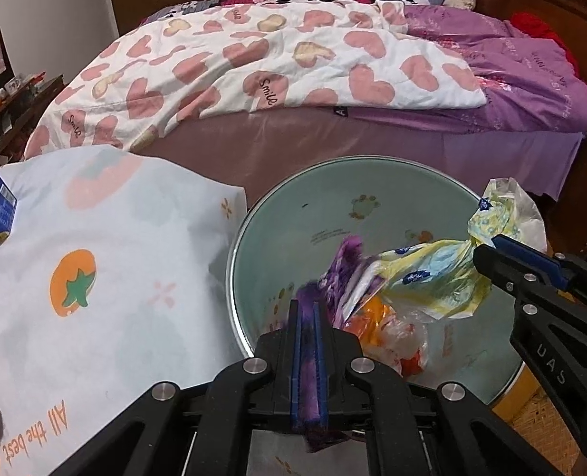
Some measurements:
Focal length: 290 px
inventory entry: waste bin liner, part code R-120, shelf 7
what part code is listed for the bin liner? the part code listed is R-120.
From the camera, how far is the spot at pixel (274, 107)? Answer in metres. Answer in JSON. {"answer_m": 0.604}
I'd like the distance from the camera to the purple wrapper at pixel (343, 267). Answer in metres. Answer in JSON. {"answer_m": 0.180}
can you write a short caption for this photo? a robot gripper reaches over a round bin with crumpled wrappers in it, next to a white tabletop and some patterned fabric.
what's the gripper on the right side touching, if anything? a crumpled, shiny yellowish-white wrapper
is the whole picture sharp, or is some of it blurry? some of it is blurry, especially the dark purple bit near the gripper at the bottom.
How far away from the viewer does the spot at pixel (353, 252) sit? Answer in metres. Answer in JSON. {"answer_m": 0.185}
i need the depth for the spot at pixel (348, 172)
Answer in metres. Answer in JSON. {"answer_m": 0.251}
